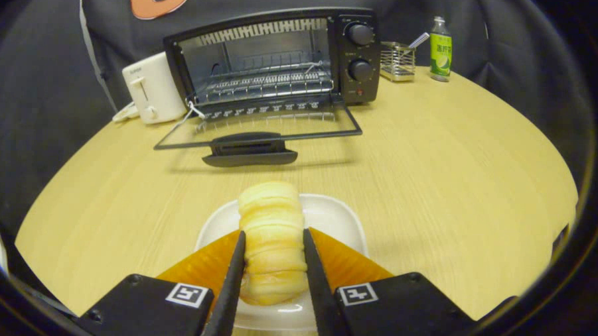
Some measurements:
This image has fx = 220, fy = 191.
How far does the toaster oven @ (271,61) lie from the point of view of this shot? 18.2 in.
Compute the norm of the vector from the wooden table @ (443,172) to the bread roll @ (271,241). I'd say 7.9 in.
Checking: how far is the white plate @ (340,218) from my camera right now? 7.1 in or so.
